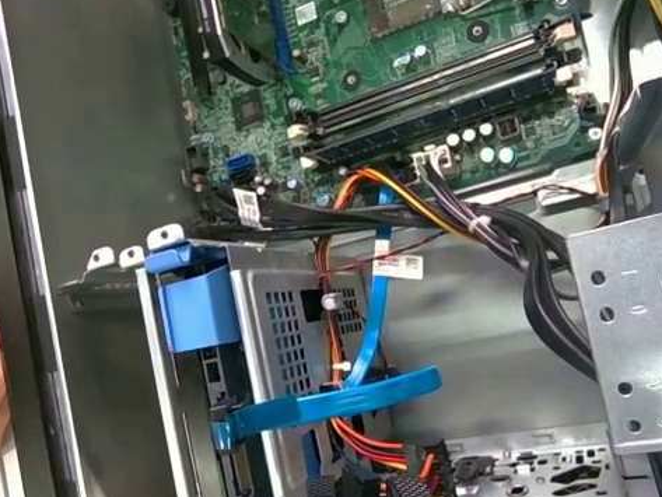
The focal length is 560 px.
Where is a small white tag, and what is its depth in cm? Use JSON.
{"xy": [248, 200], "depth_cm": 27.7}
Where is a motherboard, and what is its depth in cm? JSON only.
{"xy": [332, 60], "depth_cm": 33.7}
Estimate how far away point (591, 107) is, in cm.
27.3
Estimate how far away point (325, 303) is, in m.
0.273
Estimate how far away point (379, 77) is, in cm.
32.5
